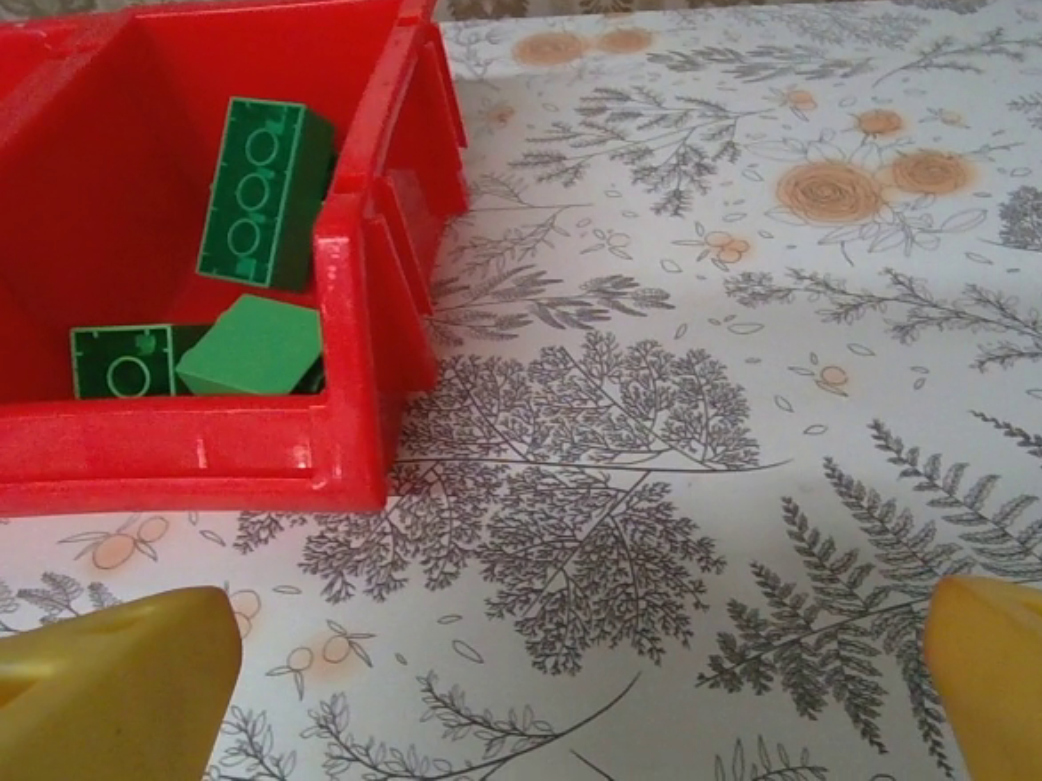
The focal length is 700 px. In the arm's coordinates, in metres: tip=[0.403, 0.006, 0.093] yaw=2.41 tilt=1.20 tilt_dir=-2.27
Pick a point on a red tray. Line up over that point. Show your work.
Red tray: at (267, 452)
Going straight down, the gripper lands at: (614, 762)
Gap right in the image ≈ -0.078 m
Gap up in the image ≈ 0.060 m
Image right, in the arm's axes = (cos(yaw), sin(yaw)) = (cos(2.41), sin(2.41)) = (-0.744, 0.668)
Image up, in the arm's axes = (-sin(yaw), cos(yaw)) = (-0.668, -0.744)
Move = gap right · image right + gap up · image up = -0.078 · (-0.744, 0.668) + 0.060 · (-0.668, -0.744) = (0.018, -0.097) m
New position = tip + move = (0.403, 0.006) + (0.018, -0.097) = (0.421, -0.091) m
Length of the move = √(0.018² + (-0.097)²) = 0.099 m
Lined up to begin with (within 0.02 m)? 0.099 ≥ 0.02, so no
